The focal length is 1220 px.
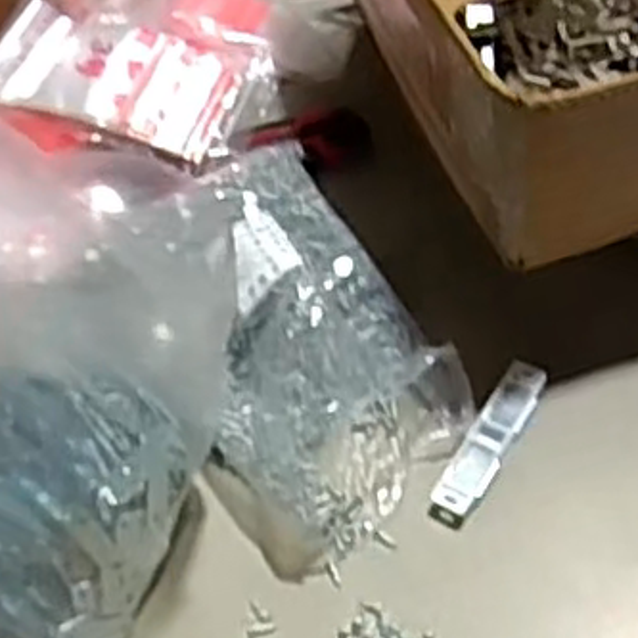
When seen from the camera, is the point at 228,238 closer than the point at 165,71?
Yes

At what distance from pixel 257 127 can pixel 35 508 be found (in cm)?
29.3

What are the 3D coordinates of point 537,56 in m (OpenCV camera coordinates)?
(0.119, -0.143, 0.648)

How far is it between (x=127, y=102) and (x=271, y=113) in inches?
3.64

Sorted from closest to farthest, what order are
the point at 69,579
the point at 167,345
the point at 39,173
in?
the point at 69,579 → the point at 167,345 → the point at 39,173

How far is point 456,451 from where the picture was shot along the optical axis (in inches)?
25.13

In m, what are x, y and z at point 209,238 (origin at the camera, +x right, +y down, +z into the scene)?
(-0.058, -0.043, 0.658)

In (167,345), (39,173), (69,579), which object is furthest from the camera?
(39,173)

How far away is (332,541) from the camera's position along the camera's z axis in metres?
0.617

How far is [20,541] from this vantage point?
22.72 inches

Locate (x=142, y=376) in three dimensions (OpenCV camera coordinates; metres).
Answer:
(-0.088, 0.029, 0.630)

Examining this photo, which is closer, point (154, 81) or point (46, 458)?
point (46, 458)

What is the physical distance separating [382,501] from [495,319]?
0.120 metres

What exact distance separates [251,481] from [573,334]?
0.187 meters

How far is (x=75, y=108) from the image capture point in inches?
29.57

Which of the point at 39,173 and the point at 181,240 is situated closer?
the point at 181,240

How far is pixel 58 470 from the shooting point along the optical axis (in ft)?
1.915

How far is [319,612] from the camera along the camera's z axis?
60.2 cm

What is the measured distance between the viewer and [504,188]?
0.575m

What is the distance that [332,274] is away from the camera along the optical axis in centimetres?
66.3

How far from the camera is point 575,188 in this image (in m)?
0.562

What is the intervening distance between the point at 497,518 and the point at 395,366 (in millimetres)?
100

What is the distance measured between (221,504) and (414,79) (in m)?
0.242
